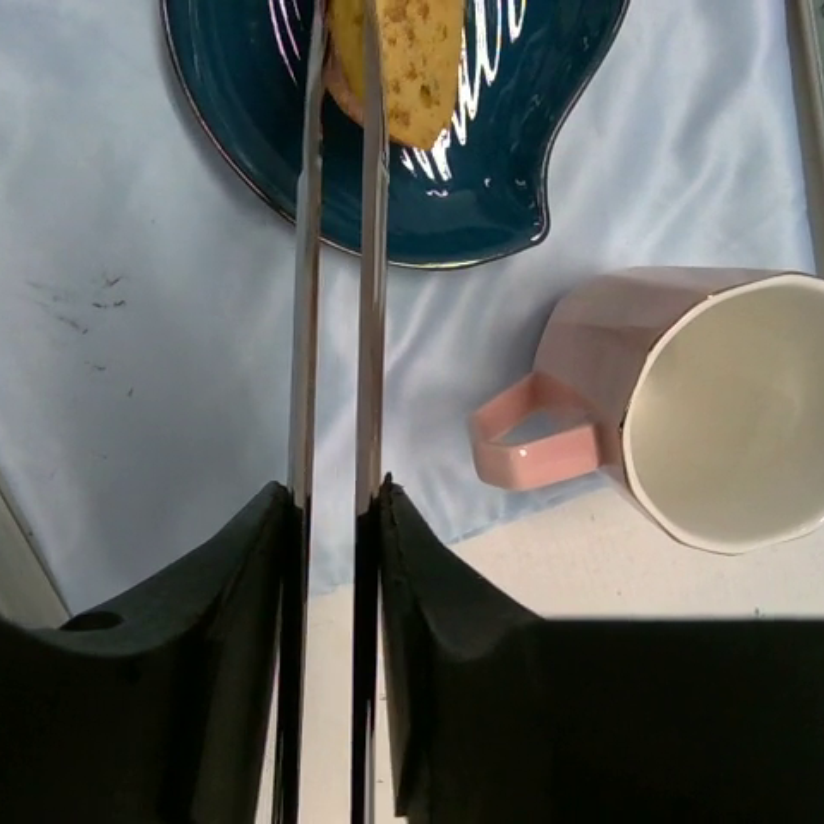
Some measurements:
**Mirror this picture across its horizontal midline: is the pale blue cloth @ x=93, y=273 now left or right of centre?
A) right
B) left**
B)

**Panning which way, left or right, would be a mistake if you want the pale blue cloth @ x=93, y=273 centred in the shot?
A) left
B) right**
B)

